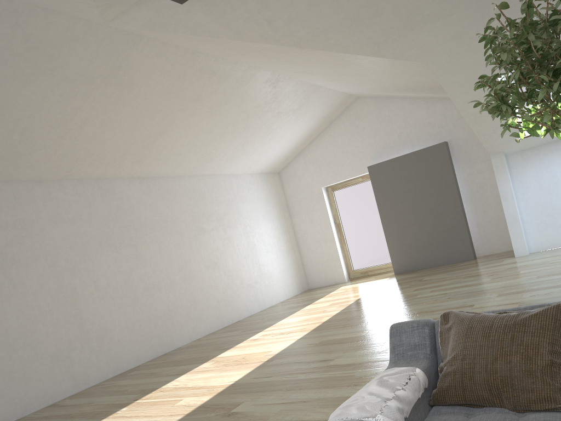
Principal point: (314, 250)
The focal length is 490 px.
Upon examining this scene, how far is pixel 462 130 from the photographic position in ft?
29.6

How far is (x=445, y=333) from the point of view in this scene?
204 centimetres

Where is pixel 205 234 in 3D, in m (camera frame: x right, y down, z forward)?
(-1.95, -0.30, 8.73)

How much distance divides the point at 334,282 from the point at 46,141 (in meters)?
6.59

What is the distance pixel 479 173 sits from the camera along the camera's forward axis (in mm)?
9003

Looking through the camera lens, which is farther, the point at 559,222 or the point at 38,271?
the point at 559,222

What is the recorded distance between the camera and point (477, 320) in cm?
191

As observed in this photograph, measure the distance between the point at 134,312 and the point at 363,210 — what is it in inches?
209

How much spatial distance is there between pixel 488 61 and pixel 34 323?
5863 millimetres

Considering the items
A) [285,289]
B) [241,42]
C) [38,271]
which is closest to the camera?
[241,42]

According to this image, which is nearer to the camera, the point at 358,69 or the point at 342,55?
the point at 342,55

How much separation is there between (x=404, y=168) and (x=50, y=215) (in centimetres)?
610

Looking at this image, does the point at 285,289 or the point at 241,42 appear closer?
the point at 241,42

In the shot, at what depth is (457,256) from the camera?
9126 mm

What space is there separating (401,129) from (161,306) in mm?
5616

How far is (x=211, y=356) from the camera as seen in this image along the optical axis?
6.27 metres

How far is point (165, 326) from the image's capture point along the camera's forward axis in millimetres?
7562

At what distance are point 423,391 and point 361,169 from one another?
858cm

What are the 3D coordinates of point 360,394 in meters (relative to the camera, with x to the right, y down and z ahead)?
(0.17, 0.53, 1.78)

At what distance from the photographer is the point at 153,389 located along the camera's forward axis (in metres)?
5.28

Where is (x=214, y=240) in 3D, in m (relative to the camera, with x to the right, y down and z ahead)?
(-1.82, -0.18, 8.89)

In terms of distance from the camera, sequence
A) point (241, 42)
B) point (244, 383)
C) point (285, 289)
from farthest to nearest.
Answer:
1. point (285, 289)
2. point (241, 42)
3. point (244, 383)

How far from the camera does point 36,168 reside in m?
6.08
